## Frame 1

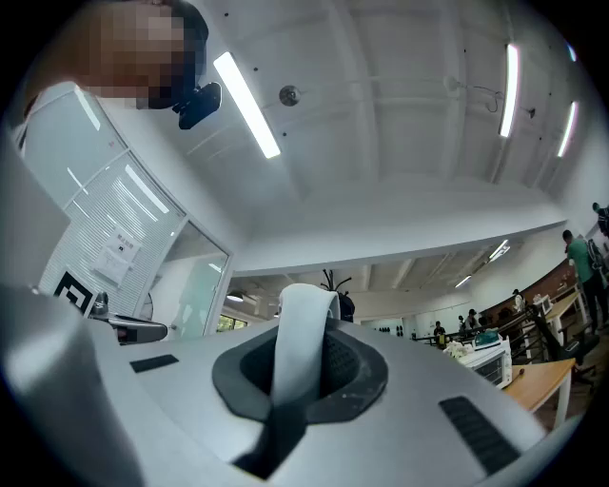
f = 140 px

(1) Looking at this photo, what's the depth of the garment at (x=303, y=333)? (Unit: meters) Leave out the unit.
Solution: 0.08
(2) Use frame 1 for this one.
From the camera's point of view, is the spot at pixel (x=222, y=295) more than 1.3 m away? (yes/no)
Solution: yes
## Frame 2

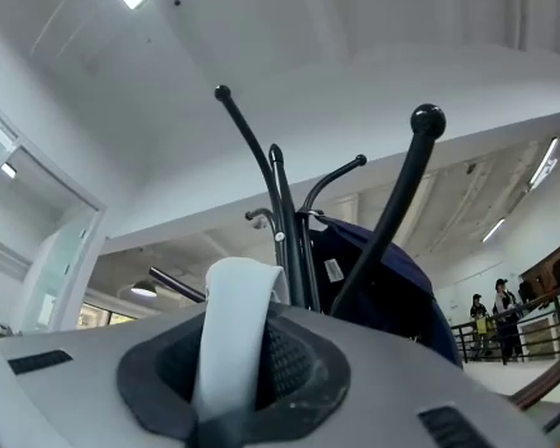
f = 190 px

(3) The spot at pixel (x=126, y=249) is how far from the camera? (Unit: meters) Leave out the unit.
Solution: 1.41
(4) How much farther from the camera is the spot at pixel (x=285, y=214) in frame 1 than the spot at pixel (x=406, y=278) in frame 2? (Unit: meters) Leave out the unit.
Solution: 2.55
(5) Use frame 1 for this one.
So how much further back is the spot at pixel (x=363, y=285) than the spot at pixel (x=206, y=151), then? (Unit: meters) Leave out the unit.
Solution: 4.02
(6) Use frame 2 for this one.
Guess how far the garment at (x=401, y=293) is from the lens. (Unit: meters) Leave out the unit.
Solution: 0.20
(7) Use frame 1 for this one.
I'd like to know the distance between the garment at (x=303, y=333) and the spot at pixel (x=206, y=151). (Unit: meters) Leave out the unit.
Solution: 3.01
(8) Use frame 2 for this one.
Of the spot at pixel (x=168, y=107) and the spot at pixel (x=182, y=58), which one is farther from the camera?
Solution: spot at pixel (x=168, y=107)
